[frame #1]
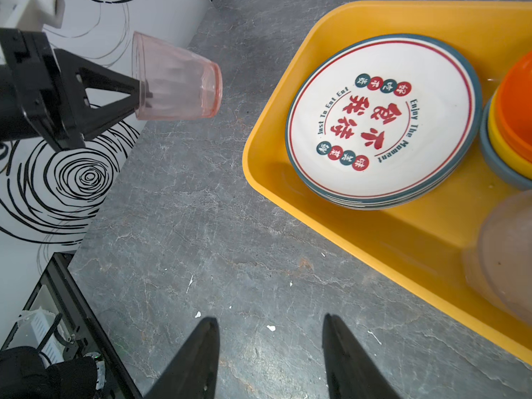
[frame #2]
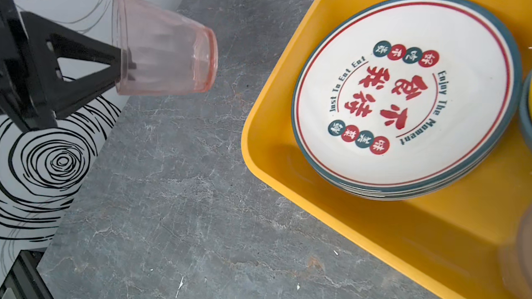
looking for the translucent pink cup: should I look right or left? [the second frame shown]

left

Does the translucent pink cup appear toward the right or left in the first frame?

left

